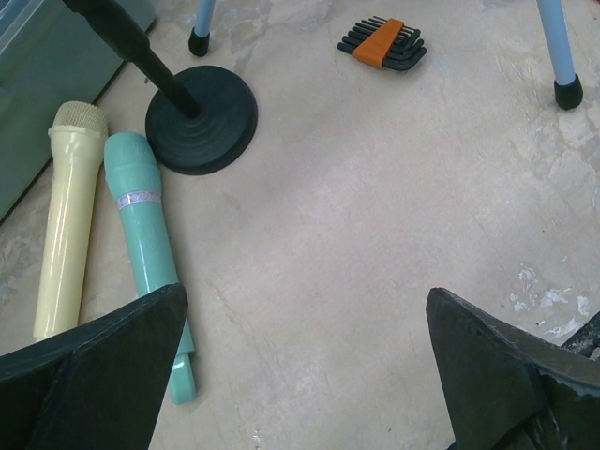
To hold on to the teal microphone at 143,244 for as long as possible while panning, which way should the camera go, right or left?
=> left
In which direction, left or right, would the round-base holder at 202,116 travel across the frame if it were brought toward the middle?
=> right
